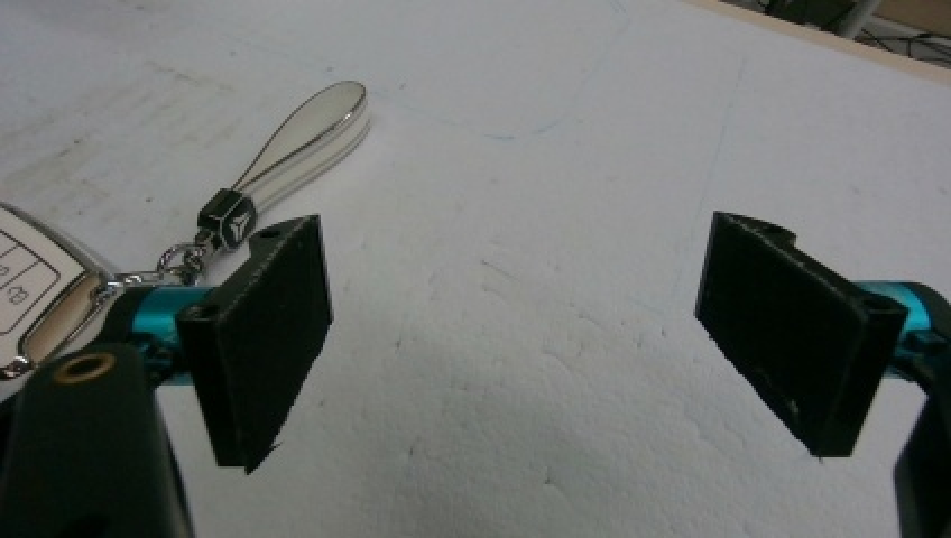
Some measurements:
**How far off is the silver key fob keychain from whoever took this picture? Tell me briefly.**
The estimated depth of the silver key fob keychain from the camera is 13.3 centimeters.

